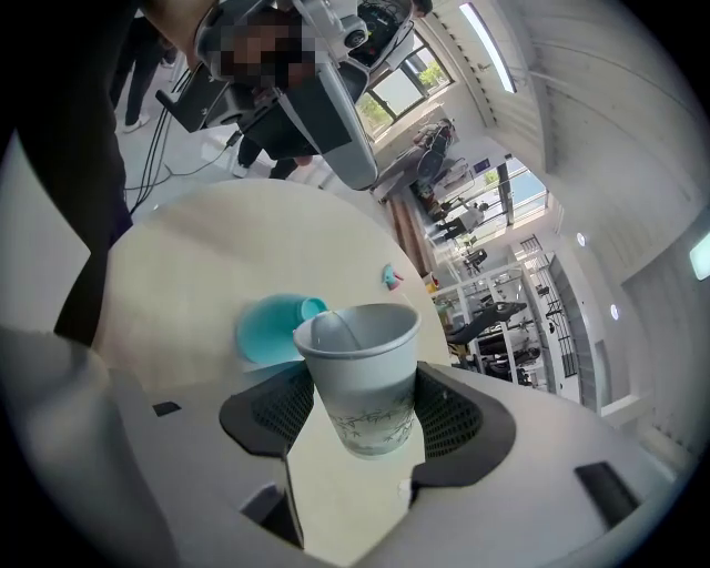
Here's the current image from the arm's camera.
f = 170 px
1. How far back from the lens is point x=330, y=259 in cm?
34.2 centimetres
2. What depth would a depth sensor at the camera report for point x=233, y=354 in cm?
16.3 centimetres
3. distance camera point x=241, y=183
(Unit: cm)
23.8 centimetres
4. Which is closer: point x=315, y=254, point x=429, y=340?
Point x=315, y=254
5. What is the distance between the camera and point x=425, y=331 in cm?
55.7 centimetres
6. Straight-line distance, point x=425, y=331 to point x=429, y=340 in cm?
4.2 centimetres
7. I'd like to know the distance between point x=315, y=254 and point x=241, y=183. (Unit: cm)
19.5 centimetres
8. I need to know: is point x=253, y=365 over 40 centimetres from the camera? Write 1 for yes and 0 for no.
0
